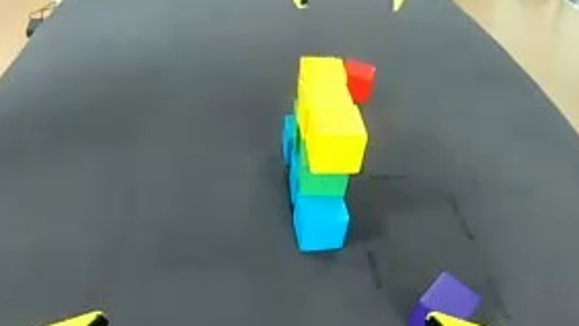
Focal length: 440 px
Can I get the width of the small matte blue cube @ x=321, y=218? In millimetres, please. 35
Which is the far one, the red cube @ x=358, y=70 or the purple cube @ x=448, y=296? red cube
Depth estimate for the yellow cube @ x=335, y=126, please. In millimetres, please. 248
